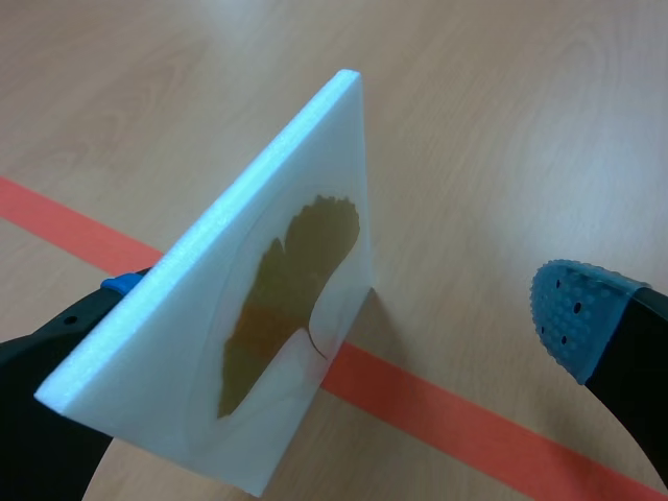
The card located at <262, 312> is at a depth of 9 cm.
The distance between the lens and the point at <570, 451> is 13 cm.
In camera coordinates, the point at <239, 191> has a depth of 7 cm.
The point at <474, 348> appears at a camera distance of 15 cm.
